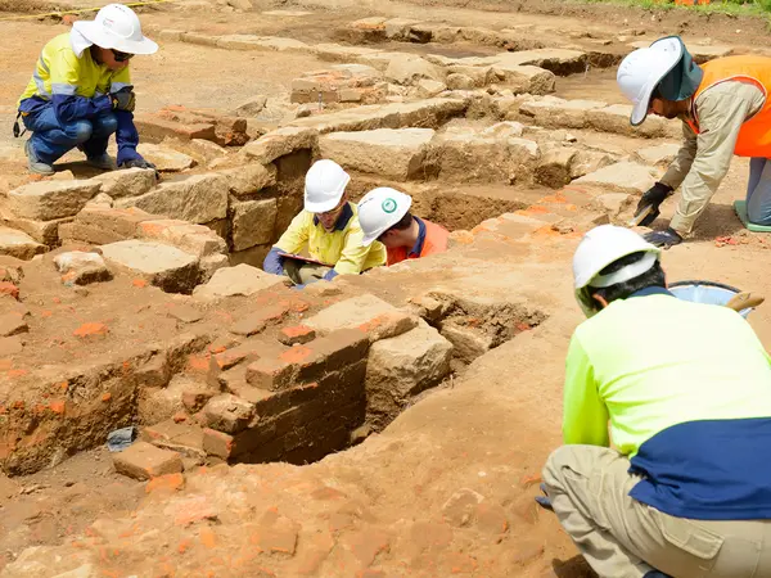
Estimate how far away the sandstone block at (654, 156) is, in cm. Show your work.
Edges: (635, 154), (677, 154)
Actual span ≈ 35.4 cm
Span in the image = 677 − 635 = 42 px
Focal length ≈ 960 px
Distance = focal length × actual span / span in the image = 960 × 35.4 / 42 = 809.1 cm
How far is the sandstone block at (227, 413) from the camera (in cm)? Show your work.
Edges: (199, 413), (255, 413)
Actual span ≈ 23.6 cm
Span in the image = 255 − 199 = 56 px
Distance = focal length × actual span / span in the image = 960 × 23.6 / 56 = 404.6 cm
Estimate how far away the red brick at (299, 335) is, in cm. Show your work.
Edges: (278, 339), (316, 332)
Actual span ≈ 18.2 cm
Span in the image = √((316 − 278)² + (339 − 332)²) = 39 px
Distance = focal length × actual span / span in the image = 960 × 18.2 / 39 = 448.0 cm
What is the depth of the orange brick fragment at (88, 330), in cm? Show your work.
Edges: (73, 332), (108, 328)
Actual span ≈ 16.8 cm
Span in the image = √((108 − 73)² + (332 − 328)²) = 35 px
Distance = focal length × actual span / span in the image = 960 × 16.8 / 35 = 460.8 cm
